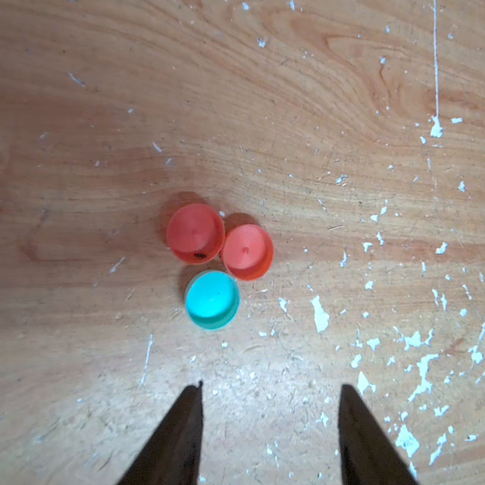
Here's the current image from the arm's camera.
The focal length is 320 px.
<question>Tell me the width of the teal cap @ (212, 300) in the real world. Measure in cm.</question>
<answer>2.7</answer>
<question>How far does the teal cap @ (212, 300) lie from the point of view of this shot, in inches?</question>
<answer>6.0</answer>
